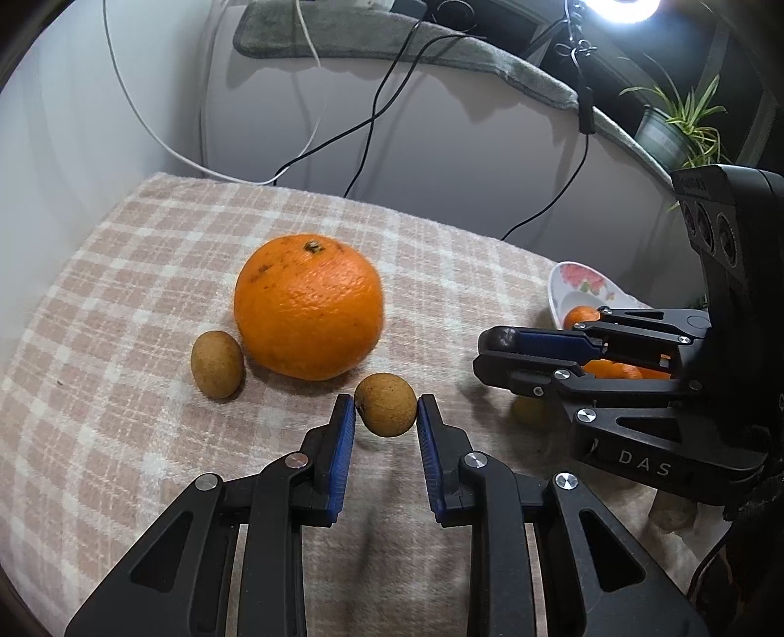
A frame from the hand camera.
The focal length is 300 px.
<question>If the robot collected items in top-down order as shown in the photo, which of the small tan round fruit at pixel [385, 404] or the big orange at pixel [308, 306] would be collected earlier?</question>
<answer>the big orange</answer>
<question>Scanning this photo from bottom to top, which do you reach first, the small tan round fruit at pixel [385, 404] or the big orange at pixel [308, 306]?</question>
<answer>the small tan round fruit</answer>
